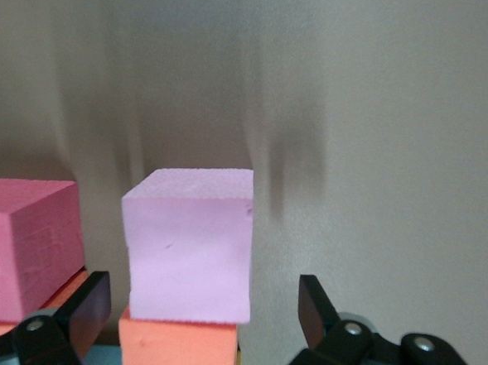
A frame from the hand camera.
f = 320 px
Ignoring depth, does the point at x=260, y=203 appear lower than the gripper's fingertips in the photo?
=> No.
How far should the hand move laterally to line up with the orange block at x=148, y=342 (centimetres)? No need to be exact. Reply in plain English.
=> The left/right gap between the gripper fingers and the orange block at x=148, y=342 measures 3 cm left.
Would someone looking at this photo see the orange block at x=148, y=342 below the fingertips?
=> Yes.
